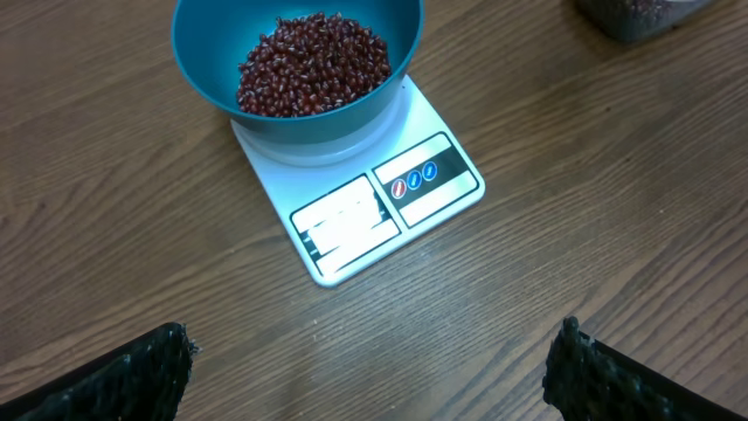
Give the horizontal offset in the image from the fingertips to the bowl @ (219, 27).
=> left: 118 mm
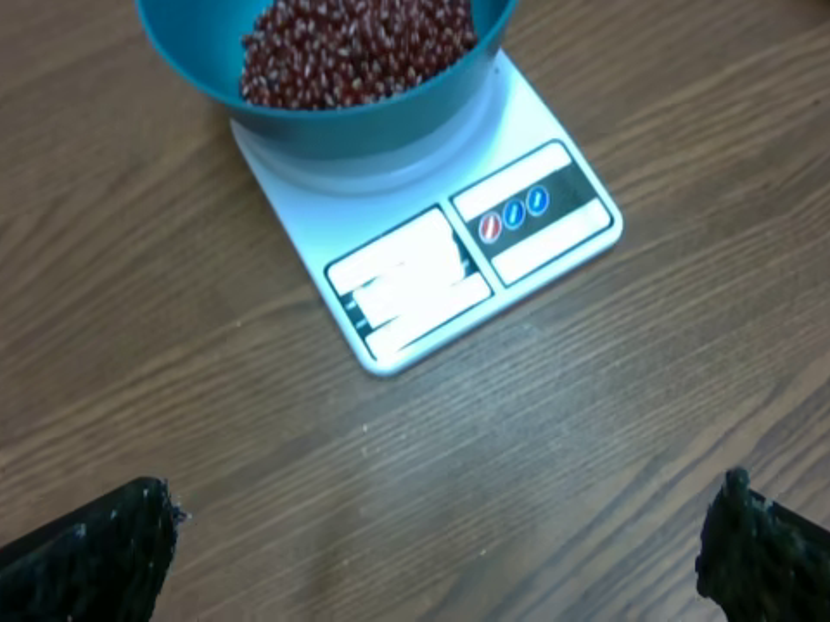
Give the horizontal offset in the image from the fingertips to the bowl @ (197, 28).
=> left: 118 mm
